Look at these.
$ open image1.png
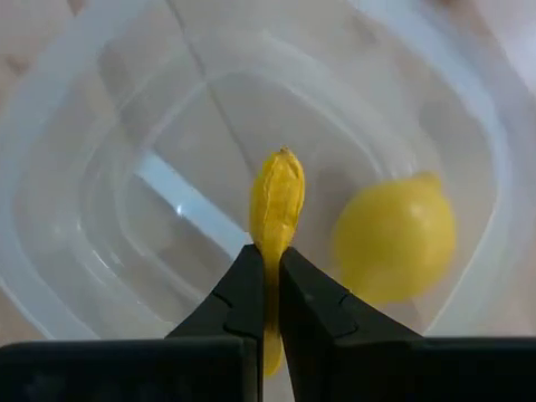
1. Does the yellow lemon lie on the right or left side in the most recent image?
right
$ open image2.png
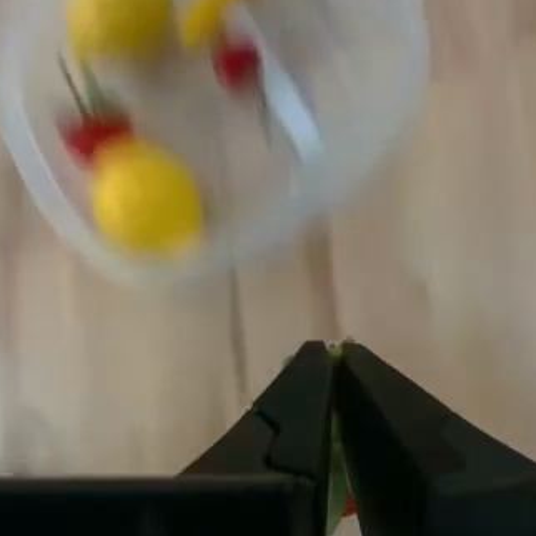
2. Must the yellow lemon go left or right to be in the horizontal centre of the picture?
right
